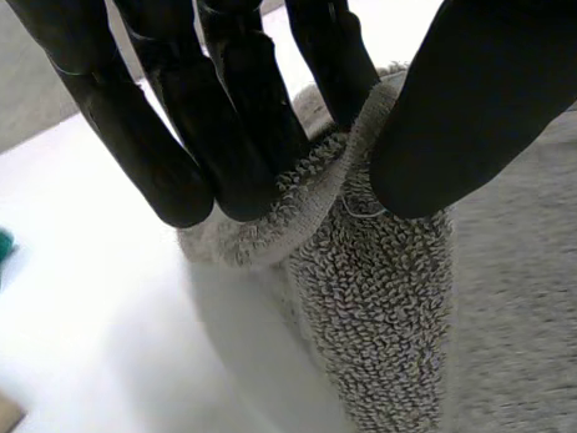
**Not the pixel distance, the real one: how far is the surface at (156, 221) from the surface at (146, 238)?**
Looks like 18 mm.

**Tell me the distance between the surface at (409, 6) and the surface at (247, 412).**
approx 505 mm

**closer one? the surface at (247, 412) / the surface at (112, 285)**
the surface at (247, 412)

